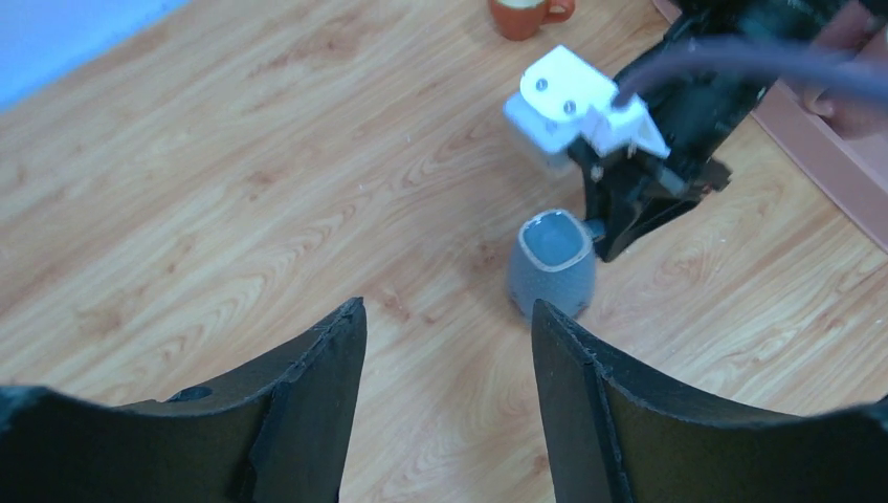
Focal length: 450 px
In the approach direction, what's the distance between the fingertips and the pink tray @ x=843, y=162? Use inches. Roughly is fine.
Still 8 in.
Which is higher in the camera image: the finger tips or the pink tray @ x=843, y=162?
In the camera image, the pink tray @ x=843, y=162 appears higher than the finger tips.
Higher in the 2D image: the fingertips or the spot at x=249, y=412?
The fingertips are higher in the 2D image.
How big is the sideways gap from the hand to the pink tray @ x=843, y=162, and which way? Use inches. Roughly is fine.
Approximately 13 in to the right.
